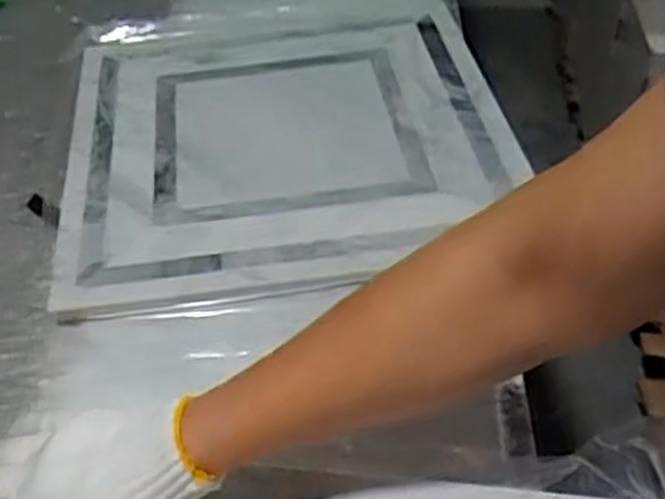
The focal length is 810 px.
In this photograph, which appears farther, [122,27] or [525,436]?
[122,27]

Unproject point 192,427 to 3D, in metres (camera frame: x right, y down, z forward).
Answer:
(-0.077, 0.097, 0.437)

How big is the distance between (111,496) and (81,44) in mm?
659

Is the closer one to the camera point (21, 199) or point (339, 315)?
point (339, 315)

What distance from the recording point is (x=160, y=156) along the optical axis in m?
0.738

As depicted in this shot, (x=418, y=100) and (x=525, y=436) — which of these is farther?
(x=418, y=100)

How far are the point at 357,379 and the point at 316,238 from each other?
0.250 m

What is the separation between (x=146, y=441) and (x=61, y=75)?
0.580 m

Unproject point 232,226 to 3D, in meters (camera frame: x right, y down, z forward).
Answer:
(-0.083, -0.019, 0.672)

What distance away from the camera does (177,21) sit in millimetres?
947

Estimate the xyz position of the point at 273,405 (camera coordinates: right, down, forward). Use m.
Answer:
(-0.032, 0.082, 0.425)

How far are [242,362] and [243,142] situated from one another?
0.777ft

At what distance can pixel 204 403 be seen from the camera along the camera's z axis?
0.448 meters

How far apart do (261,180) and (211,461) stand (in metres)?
0.326

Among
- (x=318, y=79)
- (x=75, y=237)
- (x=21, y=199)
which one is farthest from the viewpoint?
(x=318, y=79)

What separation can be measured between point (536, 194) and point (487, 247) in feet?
0.109

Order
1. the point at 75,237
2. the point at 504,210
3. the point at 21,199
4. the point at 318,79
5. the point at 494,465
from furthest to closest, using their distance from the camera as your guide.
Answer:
the point at 318,79
the point at 21,199
the point at 75,237
the point at 494,465
the point at 504,210

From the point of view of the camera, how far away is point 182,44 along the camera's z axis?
91.1cm

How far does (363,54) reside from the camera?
88.2cm

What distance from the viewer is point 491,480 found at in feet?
1.634

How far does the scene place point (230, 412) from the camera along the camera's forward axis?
433 millimetres

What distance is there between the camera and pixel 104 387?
57.7 centimetres

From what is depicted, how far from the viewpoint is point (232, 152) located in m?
0.733
